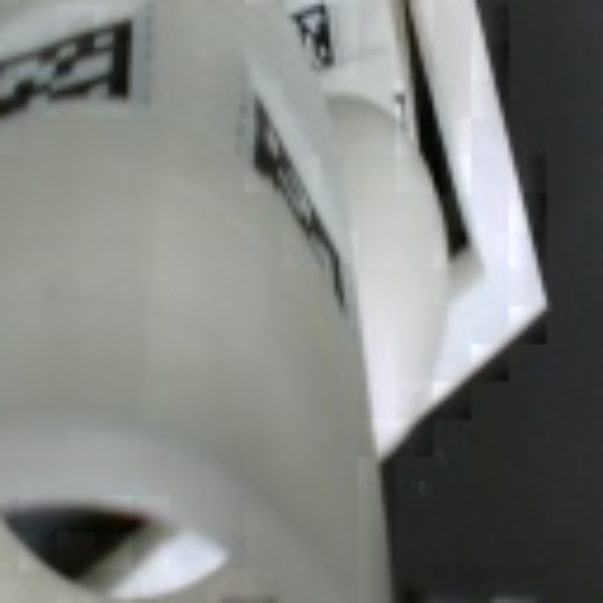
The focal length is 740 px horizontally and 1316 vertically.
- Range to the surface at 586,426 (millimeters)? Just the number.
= 353
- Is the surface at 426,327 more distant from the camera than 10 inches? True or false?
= false
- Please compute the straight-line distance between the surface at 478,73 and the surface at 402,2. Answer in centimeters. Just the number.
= 3.6
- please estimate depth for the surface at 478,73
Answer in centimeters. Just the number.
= 29.6
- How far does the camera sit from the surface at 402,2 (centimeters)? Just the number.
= 30.7
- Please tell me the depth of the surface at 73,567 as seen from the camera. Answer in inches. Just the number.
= 13.9
